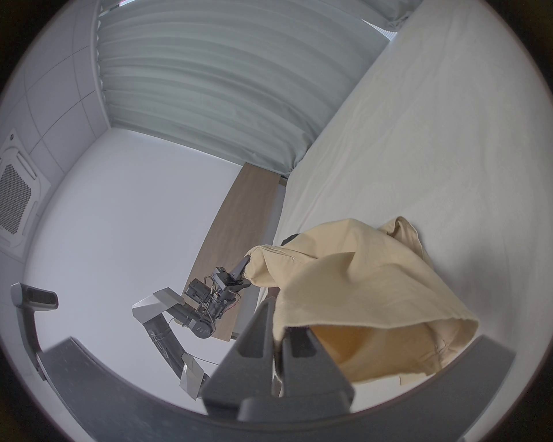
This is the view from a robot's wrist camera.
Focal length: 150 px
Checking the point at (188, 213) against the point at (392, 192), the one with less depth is the point at (392, 192).
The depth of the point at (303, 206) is 0.80m.
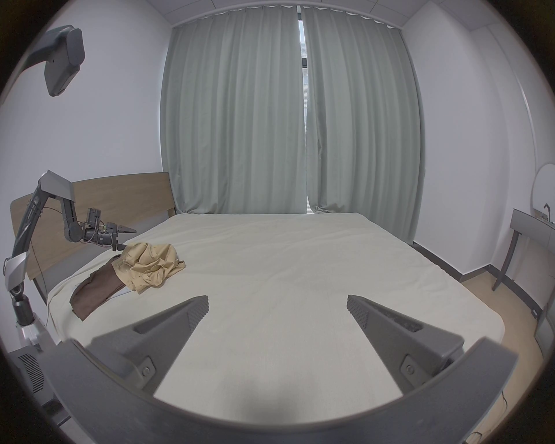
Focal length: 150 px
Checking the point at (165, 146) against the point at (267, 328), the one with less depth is the point at (267, 328).
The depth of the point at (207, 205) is 1.48m.
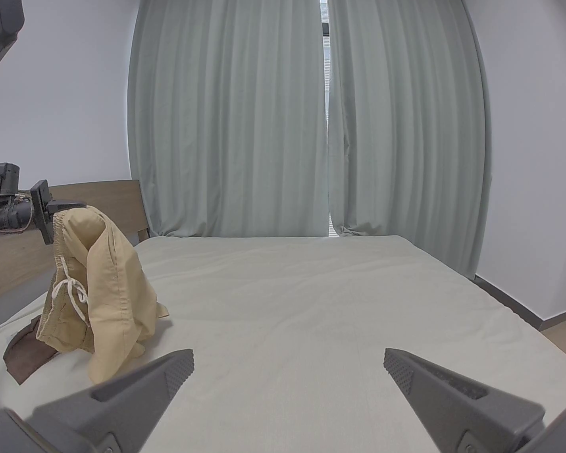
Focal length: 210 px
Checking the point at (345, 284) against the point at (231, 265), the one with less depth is the point at (345, 284).
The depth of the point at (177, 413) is 0.26m.
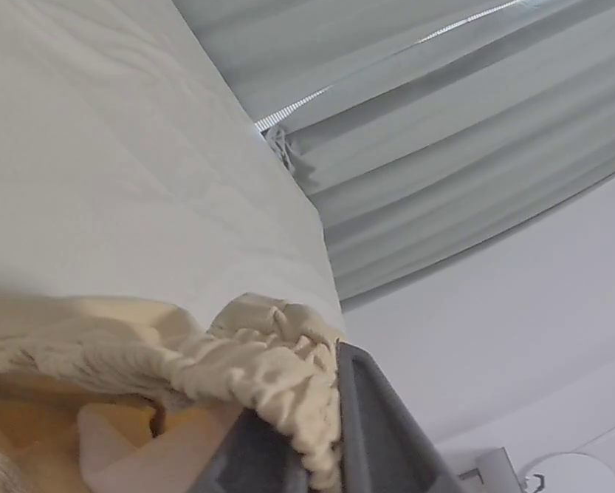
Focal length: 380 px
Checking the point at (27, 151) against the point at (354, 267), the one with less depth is the point at (27, 151).
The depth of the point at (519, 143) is 1.60m.
